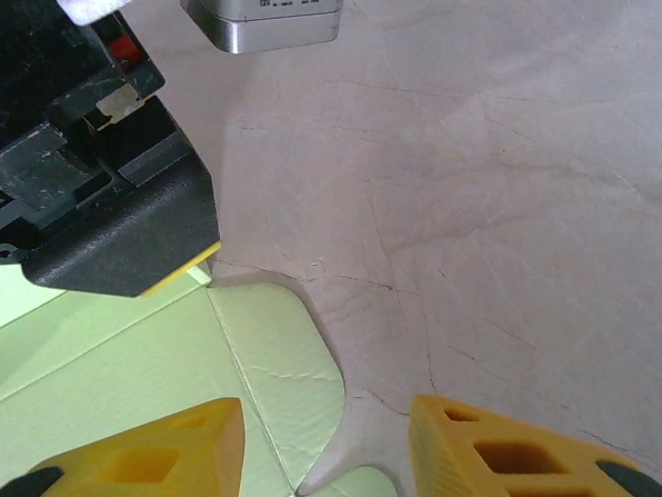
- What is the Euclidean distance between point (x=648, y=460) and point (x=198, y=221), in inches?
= 6.8
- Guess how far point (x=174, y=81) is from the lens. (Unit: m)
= 0.277
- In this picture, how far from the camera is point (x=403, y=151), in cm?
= 22.4
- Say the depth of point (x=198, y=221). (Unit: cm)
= 13.7
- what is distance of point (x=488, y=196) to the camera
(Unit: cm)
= 20.5
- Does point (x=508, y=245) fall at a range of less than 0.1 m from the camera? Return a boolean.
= false
